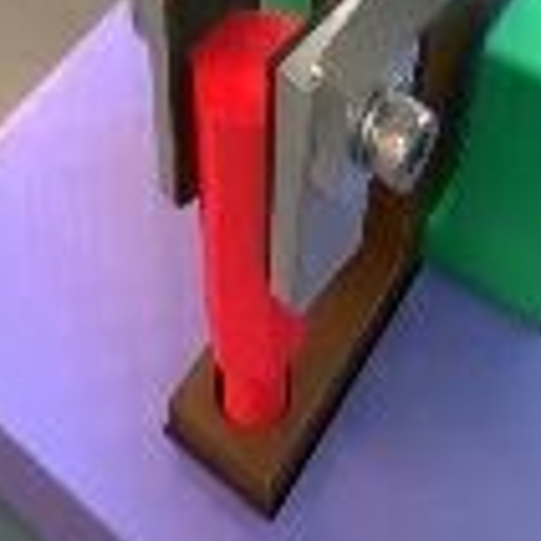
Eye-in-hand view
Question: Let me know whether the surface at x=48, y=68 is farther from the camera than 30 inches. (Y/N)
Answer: N

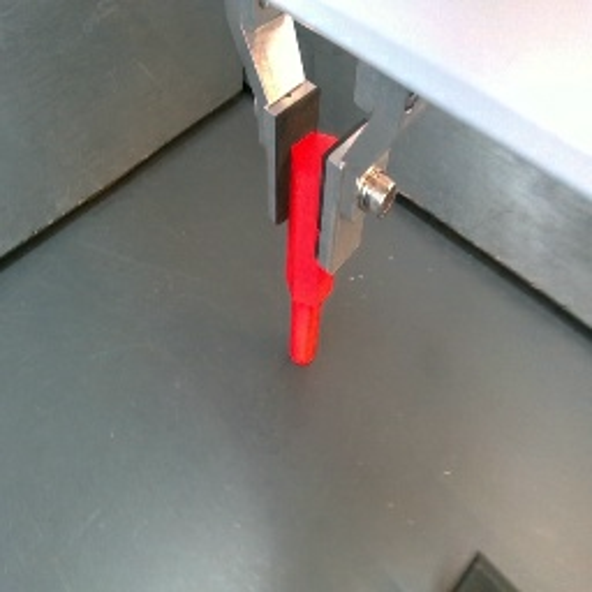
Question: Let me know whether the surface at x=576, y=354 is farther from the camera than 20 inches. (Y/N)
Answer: N

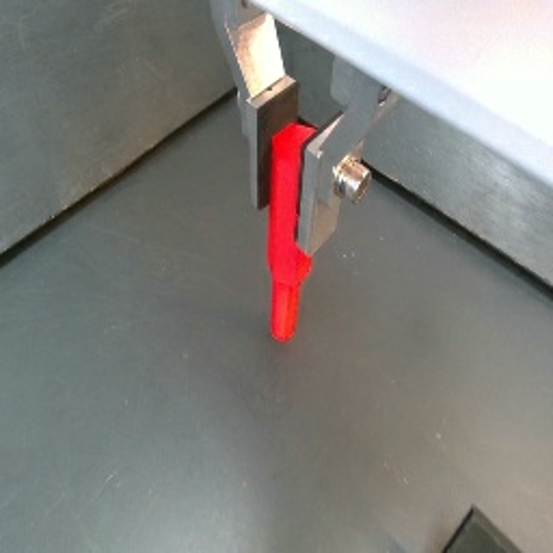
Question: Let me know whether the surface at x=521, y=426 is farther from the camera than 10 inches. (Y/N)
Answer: N

